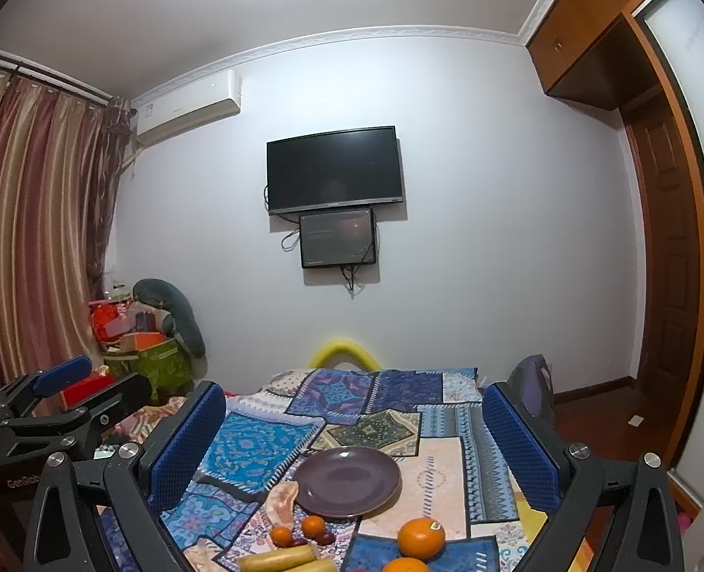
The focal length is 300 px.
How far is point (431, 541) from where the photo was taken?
0.916 feet

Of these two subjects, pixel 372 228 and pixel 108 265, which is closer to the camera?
pixel 372 228

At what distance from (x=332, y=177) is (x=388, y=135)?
0.373m

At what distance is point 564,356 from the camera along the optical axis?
150.7cm

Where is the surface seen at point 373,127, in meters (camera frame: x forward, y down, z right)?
(1.473, -0.846, 0.113)

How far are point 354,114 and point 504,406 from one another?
177.6 cm

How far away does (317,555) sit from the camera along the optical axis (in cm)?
27.9

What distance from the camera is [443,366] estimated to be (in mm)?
1594

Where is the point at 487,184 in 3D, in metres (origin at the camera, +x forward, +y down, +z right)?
(1.494, -0.564, 0.738)

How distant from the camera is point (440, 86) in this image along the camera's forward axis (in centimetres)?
147.4

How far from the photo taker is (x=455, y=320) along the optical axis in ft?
5.150

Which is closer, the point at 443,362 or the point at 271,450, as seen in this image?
the point at 271,450

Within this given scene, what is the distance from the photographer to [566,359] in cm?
150.7

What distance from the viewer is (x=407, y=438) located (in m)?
0.606

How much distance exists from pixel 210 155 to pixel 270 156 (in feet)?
1.552

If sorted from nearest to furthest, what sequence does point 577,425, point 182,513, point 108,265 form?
point 182,513, point 577,425, point 108,265

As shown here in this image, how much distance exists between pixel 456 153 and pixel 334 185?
0.695 m

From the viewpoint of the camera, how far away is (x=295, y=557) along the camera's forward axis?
266 mm

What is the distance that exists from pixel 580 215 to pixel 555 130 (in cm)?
55.8

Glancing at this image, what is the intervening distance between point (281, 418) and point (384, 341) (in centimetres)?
97.4

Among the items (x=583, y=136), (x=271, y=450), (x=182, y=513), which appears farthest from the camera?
(x=583, y=136)

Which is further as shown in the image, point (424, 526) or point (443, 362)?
point (443, 362)

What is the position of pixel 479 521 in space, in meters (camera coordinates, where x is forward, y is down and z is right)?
(0.325, 0.349, 0.192)
